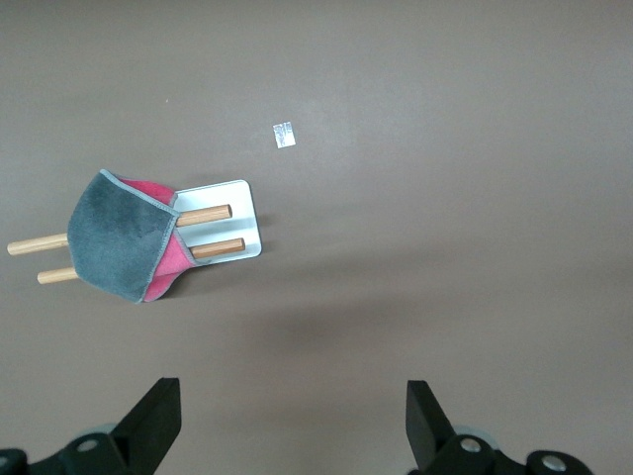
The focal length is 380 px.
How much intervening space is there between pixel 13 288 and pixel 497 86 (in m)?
0.728

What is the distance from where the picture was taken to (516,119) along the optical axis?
0.506 metres

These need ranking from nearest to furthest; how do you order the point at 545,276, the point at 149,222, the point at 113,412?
the point at 149,222 < the point at 545,276 < the point at 113,412

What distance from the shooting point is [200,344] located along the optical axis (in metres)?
0.552

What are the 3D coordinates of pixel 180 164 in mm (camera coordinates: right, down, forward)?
(-189, -105, 520)

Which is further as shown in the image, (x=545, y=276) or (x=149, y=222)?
(x=545, y=276)

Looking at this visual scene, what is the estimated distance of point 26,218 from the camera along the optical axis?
53.2 centimetres

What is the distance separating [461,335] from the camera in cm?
54.5

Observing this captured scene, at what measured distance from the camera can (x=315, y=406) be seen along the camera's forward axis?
1.844ft

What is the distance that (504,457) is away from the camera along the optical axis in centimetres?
10.6

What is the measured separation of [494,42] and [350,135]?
0.220 m

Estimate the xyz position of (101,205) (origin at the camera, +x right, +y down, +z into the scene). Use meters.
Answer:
(-0.232, -0.039, 0.405)

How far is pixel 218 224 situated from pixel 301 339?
201 mm

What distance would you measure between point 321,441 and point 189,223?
1.264ft

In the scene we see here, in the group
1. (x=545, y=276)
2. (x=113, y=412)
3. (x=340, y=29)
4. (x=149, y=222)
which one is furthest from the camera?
(x=113, y=412)

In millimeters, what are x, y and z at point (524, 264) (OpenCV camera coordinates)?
(286, 32, 531)

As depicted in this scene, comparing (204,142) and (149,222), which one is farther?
(204,142)

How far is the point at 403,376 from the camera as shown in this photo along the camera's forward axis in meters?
0.554

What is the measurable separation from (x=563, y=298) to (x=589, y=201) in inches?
5.45

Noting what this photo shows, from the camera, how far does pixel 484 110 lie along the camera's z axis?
1.658 ft

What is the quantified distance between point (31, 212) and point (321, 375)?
47.0cm

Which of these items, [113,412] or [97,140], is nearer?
[97,140]

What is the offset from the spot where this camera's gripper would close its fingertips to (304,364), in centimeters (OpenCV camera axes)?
(-1.2, 11.6, 39.0)

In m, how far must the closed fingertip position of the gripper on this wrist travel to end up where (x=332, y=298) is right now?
0.378

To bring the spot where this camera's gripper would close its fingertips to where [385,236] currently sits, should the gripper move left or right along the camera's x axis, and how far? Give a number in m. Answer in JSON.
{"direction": "right", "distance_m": 0.101}

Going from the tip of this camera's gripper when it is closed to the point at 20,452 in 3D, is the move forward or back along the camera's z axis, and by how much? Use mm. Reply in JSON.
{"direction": "back", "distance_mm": 65}

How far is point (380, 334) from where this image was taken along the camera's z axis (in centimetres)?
54.7
